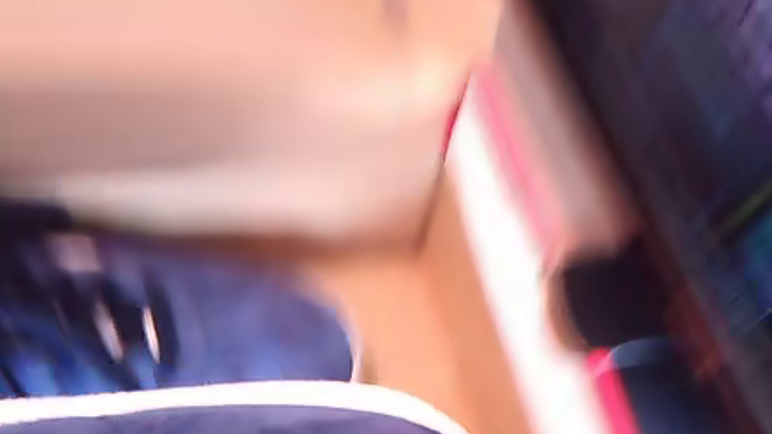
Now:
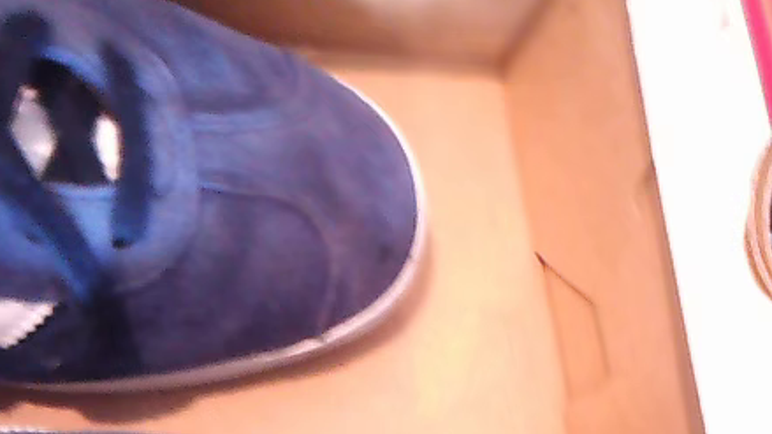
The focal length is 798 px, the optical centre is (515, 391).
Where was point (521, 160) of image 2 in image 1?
[433, 317]
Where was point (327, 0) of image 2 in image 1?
[290, 235]
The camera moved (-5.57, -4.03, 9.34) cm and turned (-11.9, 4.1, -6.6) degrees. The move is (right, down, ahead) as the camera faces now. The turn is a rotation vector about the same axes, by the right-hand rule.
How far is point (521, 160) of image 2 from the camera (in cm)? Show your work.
In image 1: (433, 317)
Lens distortion: small
With the camera's turn undone = (433, 317) rotated by (11.9, -4.1, 6.6) degrees = (389, 130)
Shift in x = 389 − 521 = -132 px
Pixels from centre = 389 − 515 = -126 px
Depth = (focal length × move right − pixels from centre × move ahead) / shift = (798 × (-5.57) − (-126) × 9.34) / (-132) = (-4444.86 − (-1176.84)) / (-132) = -3268.02 / (-132) = 24.8 cm
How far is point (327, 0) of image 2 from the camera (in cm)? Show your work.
In image 1: (290, 235)
Lens distortion: small
With the camera's turn undone = (290, 235) rotated by (11.9, -4.1, 6.6) degrees = (240, 16)
Shift in x = 240 − 327 = -87 px
Pixels from centre = 240 − 515 = -275 px
Depth = (focal length × move right − pixels from centre × move ahead) / shift = (798 × (-5.57) − (-275) × 9.34) / (-87) = (-4444.86 − (-2568.5)) / (-87) = -1876.36 / (-87) = 21.6 cm
